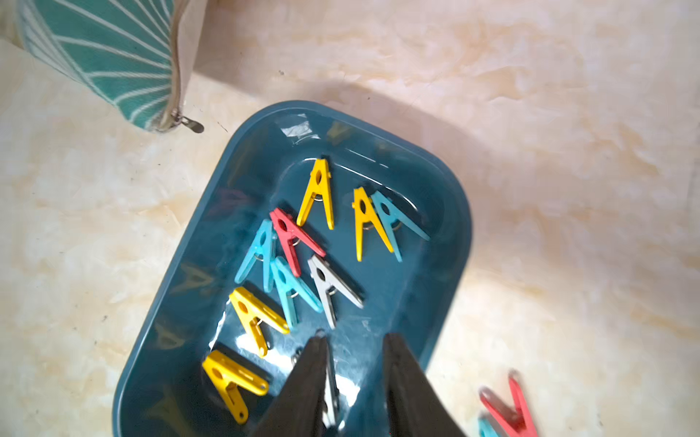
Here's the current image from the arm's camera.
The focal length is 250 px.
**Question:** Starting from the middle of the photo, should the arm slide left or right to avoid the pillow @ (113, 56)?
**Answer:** right

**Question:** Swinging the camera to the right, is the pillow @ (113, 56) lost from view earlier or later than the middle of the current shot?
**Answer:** earlier

